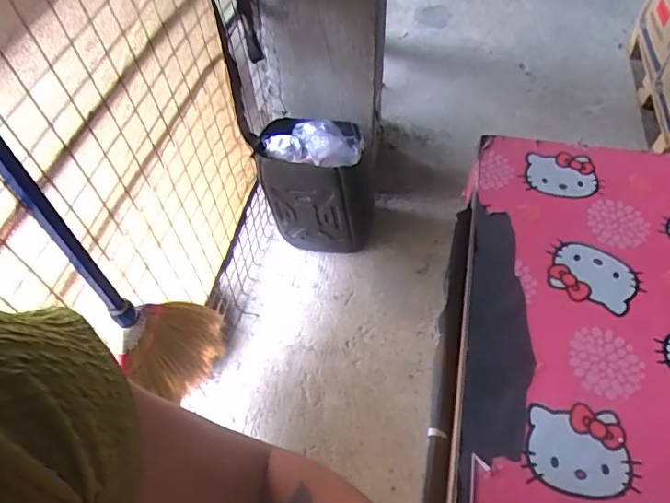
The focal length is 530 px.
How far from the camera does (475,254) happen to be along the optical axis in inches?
21.48

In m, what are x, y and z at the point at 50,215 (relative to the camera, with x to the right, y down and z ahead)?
(-0.396, -0.051, 0.732)

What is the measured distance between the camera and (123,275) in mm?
957

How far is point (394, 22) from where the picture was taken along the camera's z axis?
2.707 m

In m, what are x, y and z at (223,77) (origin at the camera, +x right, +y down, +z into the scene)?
(-0.256, -0.397, 1.205)

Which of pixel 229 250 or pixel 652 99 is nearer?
pixel 229 250

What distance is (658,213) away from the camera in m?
0.579

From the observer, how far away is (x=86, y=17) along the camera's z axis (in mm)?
759

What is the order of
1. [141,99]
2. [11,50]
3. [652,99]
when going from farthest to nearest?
1. [652,99]
2. [141,99]
3. [11,50]

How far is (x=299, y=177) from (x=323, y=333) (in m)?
0.453

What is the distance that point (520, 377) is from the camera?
18.27 inches

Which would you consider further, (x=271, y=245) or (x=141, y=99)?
(x=271, y=245)

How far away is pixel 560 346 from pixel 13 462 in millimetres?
434

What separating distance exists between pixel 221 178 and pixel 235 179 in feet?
0.335

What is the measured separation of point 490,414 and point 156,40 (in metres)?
0.848

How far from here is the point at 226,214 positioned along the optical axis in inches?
54.75

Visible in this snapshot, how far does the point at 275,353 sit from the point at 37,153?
92.9cm

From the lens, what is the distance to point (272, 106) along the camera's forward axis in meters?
1.627

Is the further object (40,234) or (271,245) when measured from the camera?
(271,245)

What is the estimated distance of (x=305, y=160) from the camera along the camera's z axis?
152.4 cm

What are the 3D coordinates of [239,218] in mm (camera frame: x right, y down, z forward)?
(-271, -93, 1498)

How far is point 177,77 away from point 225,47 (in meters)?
0.214

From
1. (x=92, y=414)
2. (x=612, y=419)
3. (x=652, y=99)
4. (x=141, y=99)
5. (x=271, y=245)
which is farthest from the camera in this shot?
(x=652, y=99)
